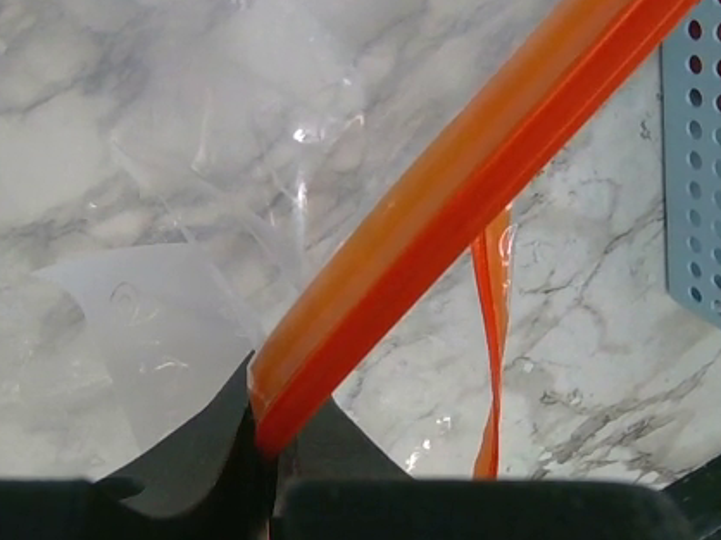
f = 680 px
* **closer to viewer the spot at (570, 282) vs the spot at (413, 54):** the spot at (413, 54)
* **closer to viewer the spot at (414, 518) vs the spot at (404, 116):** the spot at (414, 518)
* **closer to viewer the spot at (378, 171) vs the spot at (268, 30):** the spot at (268, 30)
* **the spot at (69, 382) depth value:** 27.5cm
